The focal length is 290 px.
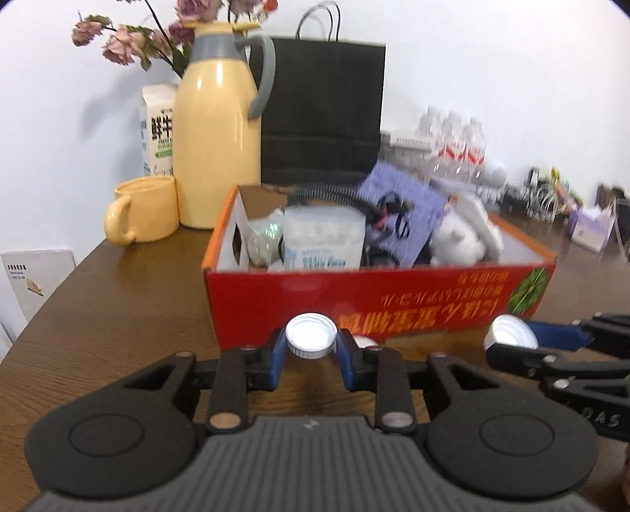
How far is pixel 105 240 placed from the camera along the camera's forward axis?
371mm

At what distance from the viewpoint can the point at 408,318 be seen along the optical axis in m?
0.217

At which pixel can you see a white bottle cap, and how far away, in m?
(311, 341), 0.152 m

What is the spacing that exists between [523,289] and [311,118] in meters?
0.448

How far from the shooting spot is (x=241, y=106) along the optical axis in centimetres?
35.5

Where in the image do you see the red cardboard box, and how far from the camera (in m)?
[394,299], 0.204 m

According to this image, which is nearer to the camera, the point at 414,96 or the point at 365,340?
the point at 365,340

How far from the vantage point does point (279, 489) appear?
0.130ft

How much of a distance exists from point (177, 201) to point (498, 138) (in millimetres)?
800

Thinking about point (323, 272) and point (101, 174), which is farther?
point (101, 174)

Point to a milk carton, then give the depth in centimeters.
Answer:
[160, 130], 41.1 centimeters

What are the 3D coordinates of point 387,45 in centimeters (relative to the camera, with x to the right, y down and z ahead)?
(17.0, -49.8, 52.2)

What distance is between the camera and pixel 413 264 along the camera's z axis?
0.289m

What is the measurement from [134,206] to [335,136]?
1.214 ft

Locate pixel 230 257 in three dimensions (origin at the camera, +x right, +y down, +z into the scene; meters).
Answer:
(-0.069, -0.004, 0.241)

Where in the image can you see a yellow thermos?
(219, 126)

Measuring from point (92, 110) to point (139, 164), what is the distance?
0.212 meters

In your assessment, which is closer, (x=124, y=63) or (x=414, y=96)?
(x=124, y=63)

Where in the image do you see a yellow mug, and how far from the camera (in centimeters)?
[144, 215], 35.3 centimeters

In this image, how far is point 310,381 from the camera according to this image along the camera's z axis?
7.52 inches

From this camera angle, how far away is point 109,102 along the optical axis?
1.648 feet

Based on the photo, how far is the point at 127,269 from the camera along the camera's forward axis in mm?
304
